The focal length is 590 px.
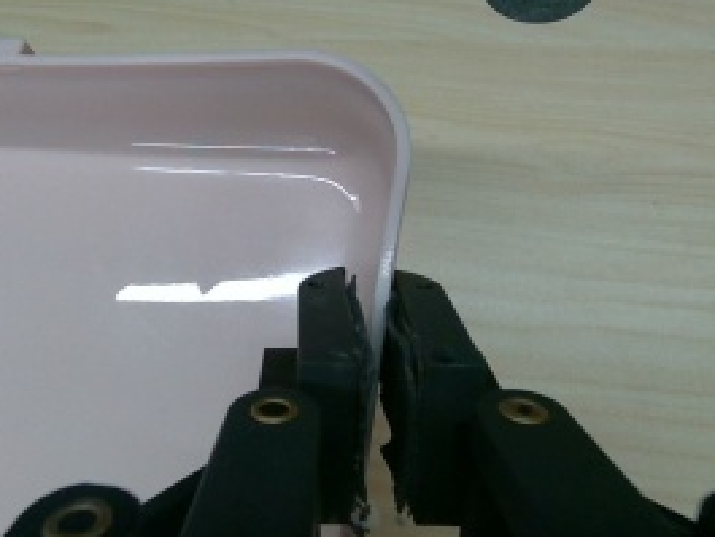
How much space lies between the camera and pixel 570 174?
0.231m

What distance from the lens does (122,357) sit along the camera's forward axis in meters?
0.168

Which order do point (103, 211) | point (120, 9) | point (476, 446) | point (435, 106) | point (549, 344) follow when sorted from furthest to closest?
1. point (120, 9)
2. point (435, 106)
3. point (549, 344)
4. point (103, 211)
5. point (476, 446)

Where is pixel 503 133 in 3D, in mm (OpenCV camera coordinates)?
(58, -54, 241)

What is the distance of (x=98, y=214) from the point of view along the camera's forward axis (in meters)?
0.180

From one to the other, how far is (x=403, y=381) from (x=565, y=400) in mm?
139

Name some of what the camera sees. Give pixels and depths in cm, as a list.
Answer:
- lid (17, 362): 17.1 cm

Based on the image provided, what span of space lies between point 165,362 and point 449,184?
13.0cm

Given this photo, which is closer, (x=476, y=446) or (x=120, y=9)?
(x=476, y=446)

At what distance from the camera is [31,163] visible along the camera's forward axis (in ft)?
0.621

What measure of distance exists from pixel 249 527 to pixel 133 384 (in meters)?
0.126

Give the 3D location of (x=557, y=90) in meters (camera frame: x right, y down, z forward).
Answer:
(0.080, -0.072, 0.245)

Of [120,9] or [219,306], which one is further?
[120,9]

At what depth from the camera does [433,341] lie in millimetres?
81

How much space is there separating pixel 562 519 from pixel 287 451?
0.091 ft

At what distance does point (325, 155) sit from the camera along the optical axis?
6.72 inches

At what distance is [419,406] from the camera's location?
0.249 ft

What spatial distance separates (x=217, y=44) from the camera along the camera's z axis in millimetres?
279
